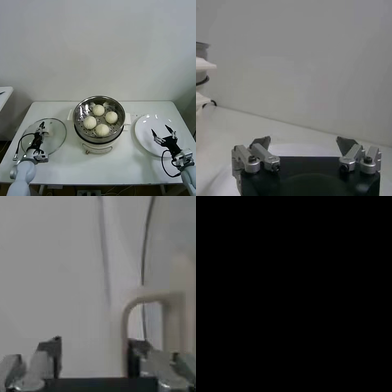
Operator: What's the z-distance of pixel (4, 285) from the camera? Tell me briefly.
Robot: About 19.8 inches from the camera.
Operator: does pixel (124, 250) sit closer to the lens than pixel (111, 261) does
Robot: Yep.
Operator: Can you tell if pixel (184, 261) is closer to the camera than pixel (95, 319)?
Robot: Yep.
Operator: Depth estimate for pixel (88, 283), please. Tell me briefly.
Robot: It's 20.8 inches away.
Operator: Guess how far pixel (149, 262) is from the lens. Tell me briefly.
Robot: About 13.4 inches.
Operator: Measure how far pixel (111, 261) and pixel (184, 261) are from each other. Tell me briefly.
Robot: That's roughly 9.1 inches.
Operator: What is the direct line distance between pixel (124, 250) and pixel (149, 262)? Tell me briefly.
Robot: Approximately 3.3 inches.
